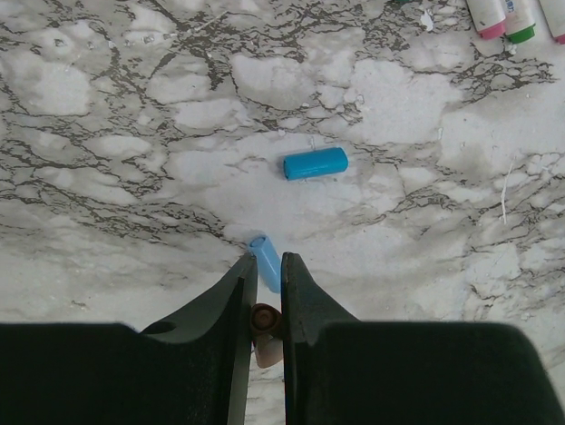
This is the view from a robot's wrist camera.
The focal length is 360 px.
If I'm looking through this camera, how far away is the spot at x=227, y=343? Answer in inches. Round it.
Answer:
3in.
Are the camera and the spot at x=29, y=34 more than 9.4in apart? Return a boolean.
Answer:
False
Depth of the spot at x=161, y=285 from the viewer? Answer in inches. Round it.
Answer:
7in.
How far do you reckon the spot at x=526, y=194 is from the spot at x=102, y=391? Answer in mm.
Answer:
258mm.
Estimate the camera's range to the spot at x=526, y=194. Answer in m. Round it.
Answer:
0.22m.
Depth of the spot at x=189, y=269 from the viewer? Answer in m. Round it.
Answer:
0.18m.
